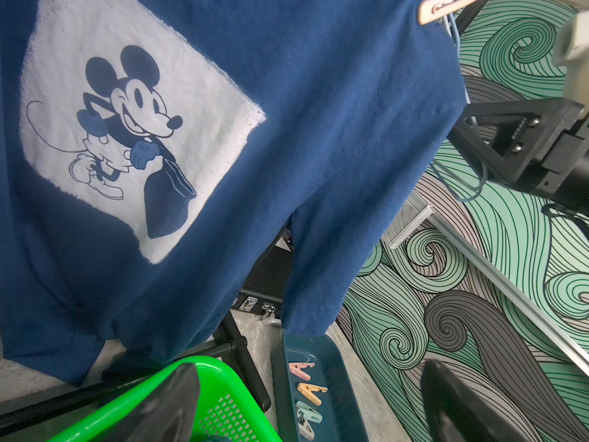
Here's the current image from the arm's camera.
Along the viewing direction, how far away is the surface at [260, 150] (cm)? 23.1 centimetres
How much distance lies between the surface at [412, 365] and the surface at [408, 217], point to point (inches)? 16.0 inches
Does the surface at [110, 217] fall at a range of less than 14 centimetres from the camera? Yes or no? no
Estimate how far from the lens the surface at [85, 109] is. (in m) 0.215 metres
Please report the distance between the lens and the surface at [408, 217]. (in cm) 68.5 centimetres
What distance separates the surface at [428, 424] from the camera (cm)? 8.4 centimetres
